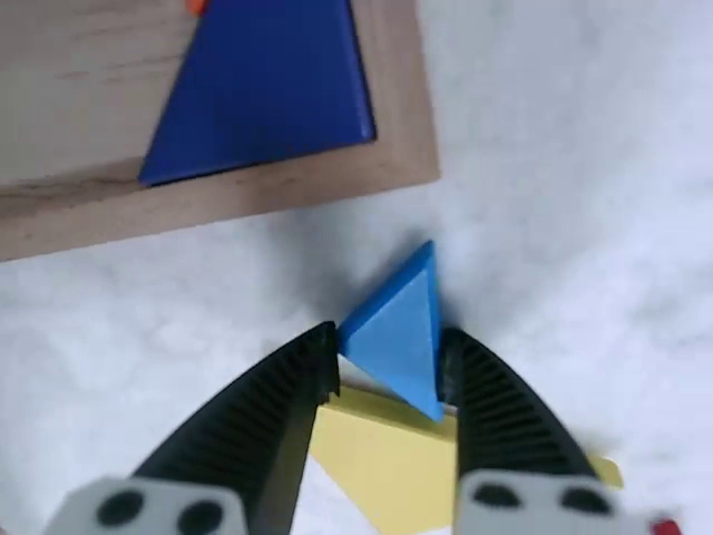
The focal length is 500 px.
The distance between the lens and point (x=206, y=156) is 9.2 centimetres.
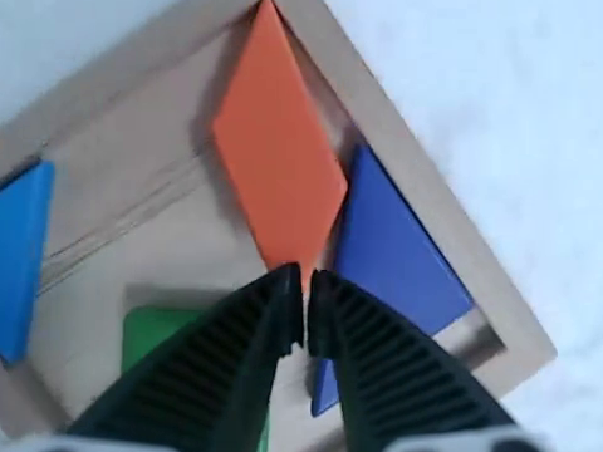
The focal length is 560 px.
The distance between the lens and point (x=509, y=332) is 14.1 centimetres.
